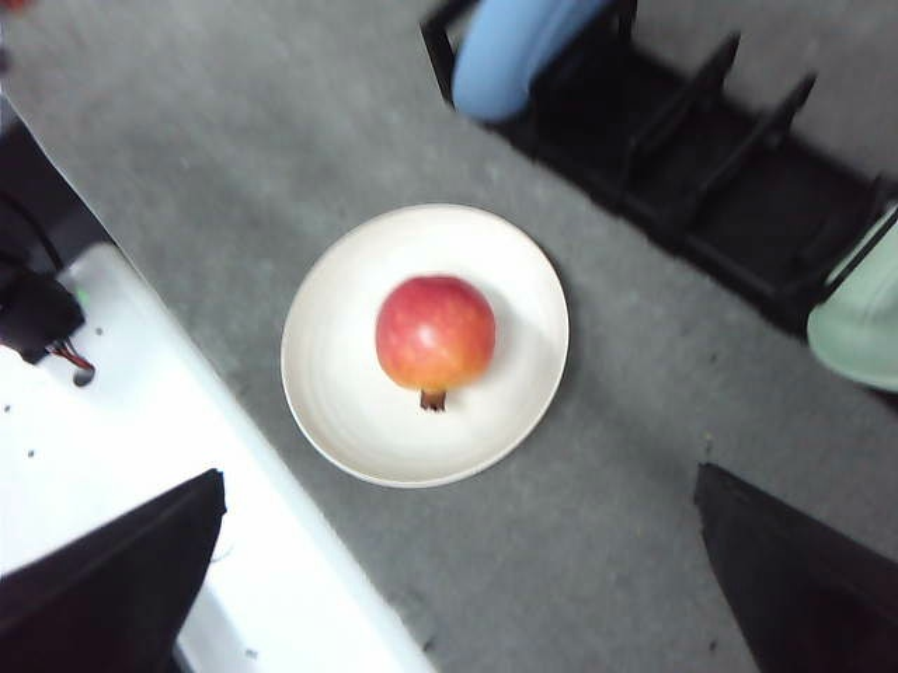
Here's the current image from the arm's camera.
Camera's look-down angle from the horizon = 66°
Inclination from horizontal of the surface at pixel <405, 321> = 20°
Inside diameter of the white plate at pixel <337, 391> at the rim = 7.6 in
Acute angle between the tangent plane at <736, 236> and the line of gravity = 88°
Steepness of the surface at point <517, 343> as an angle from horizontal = 11°
